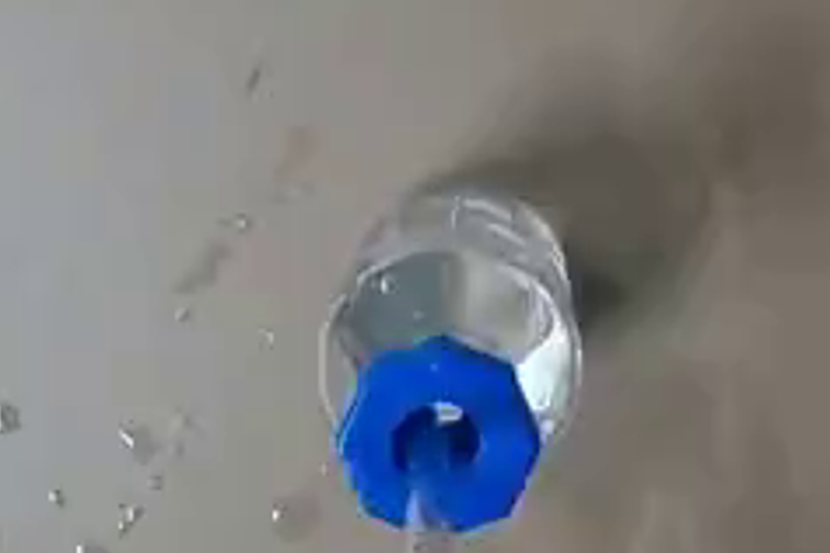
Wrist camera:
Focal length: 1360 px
Question: narrower than 2 centimetres, the blue cap? Write 1 for yes and 0 for no.
Answer: 0

